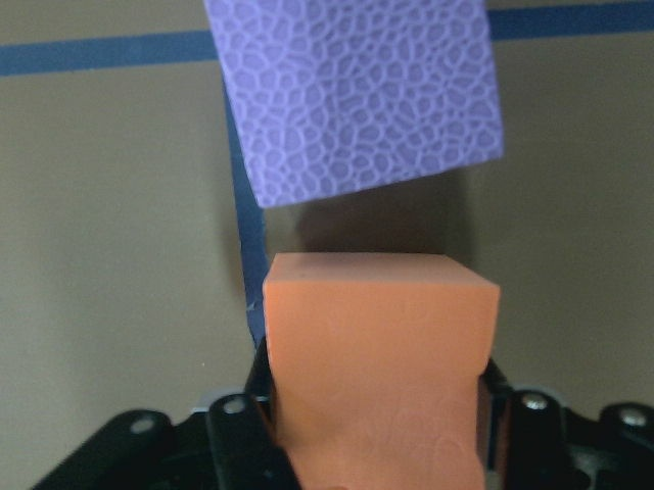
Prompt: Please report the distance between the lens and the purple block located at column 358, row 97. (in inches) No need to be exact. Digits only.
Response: 4

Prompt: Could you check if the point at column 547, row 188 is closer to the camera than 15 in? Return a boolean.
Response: true

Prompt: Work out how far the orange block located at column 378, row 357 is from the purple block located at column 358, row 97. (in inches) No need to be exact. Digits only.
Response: 3

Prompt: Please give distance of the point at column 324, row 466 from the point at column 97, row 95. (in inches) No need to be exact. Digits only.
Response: 6

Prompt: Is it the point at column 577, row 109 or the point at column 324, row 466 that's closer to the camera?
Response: point at column 324, row 466

